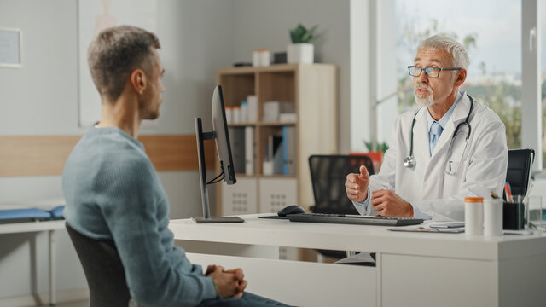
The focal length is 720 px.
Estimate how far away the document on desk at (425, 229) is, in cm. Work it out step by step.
Edge pixels: (387, 229), (464, 231)
Real size ≈ 24.2 cm
Size in pixels = √((464 − 387)² + (231 − 229)²) = 77 px
Depth = focal length × real size / size in pixels = 720 × 24.2 / 77 = 226.3 cm
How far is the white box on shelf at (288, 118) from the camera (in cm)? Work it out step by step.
Edge pixels: (279, 118), (296, 117)
Real size ≈ 13.2 cm
Size in pixels = √((296 − 279)² + (118 − 117)²) = 17 px
Depth = focal length × real size / size in pixels = 720 × 13.2 / 17 = 559.1 cm
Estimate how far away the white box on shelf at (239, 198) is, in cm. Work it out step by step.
Edge pixels: (239, 177), (239, 214)
Real size ≈ 29.6 cm
Size in pixels = 214 − 177 = 37 px
Depth = focal length × real size / size in pixels = 720 × 29.6 / 37 = 576.0 cm
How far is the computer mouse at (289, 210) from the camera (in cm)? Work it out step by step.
Edge pixels: (277, 213), (304, 209)
Real size ≈ 10.4 cm
Size in pixels = √((304 − 277)² + (213 − 209)²) = 27 px
Depth = focal length × real size / size in pixels = 720 × 10.4 / 27 = 277.3 cm
